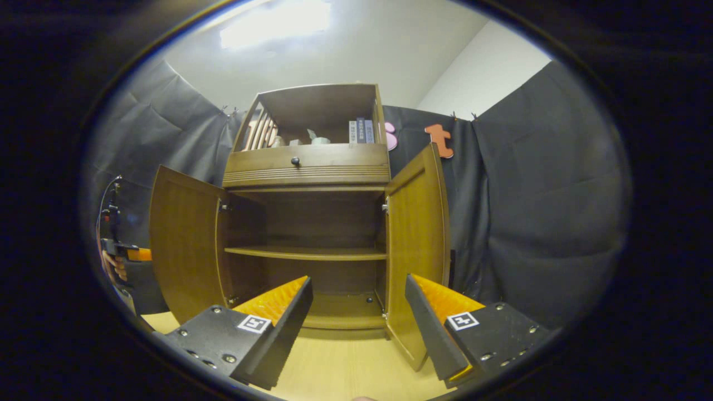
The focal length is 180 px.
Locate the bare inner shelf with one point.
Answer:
[303,253]

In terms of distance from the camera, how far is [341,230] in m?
0.86

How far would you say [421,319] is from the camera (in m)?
0.10

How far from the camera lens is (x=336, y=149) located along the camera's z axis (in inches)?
20.36

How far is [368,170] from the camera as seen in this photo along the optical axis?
0.51 metres

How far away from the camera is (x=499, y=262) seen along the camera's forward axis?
754 mm

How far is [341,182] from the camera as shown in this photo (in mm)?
498

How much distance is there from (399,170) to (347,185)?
581 mm

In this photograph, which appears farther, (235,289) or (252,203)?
(252,203)

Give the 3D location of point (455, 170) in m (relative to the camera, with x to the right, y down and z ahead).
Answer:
(0.647, -0.256, 1.037)

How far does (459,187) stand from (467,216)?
0.22 metres

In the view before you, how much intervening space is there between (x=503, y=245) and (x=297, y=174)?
1123mm

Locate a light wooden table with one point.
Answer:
(334, 362)

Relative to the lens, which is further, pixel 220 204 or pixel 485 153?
pixel 485 153

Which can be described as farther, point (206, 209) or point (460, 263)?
point (460, 263)

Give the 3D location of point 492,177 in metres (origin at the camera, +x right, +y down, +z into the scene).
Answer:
(0.916, -0.208, 0.954)

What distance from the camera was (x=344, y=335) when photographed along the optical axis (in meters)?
0.45

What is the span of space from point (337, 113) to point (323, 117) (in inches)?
3.35

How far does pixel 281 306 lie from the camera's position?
9.2cm

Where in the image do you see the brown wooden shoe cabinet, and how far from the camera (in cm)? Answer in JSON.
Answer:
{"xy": [307, 166], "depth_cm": 49.2}
